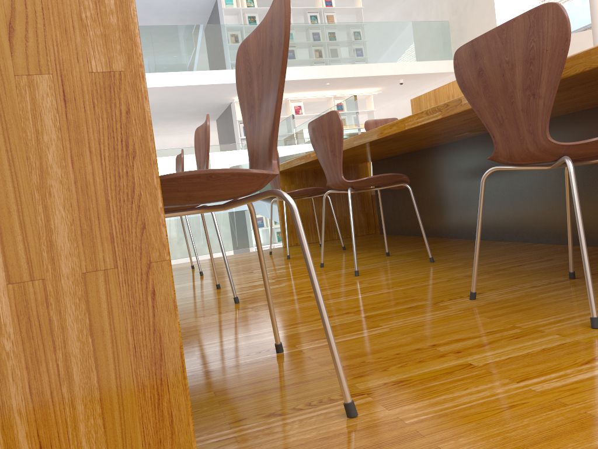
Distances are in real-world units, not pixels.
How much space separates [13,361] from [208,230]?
132 inches

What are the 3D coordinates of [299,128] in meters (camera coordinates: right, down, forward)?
(0.00, -1.01, 5.50)

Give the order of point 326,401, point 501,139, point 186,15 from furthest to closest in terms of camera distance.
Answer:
point 186,15 > point 501,139 > point 326,401

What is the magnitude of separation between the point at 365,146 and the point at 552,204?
88cm

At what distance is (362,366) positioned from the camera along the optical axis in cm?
102

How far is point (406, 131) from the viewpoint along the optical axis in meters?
2.07

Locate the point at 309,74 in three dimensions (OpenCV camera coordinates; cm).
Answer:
(18, -255, 880)

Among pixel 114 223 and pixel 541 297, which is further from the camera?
pixel 541 297

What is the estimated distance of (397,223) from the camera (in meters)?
3.67

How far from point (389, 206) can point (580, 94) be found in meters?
2.17

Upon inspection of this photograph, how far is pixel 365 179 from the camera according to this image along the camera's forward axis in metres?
2.17

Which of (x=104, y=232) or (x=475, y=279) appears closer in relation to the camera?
(x=104, y=232)

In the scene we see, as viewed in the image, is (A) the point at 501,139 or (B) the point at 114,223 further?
(A) the point at 501,139

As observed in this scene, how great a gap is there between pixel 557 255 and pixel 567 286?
579 mm

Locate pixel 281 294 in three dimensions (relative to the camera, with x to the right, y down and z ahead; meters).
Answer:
(-0.07, 0.26, 1.93)

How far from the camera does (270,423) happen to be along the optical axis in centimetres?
82

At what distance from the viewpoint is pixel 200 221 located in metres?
3.67

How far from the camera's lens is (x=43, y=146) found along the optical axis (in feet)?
1.20

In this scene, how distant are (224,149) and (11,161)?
3.43 metres

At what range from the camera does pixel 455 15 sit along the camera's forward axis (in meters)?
9.57

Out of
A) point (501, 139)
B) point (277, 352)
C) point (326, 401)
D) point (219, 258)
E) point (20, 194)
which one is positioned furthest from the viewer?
point (219, 258)

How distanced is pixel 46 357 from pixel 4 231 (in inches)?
3.7

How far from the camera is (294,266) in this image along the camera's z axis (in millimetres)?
2673
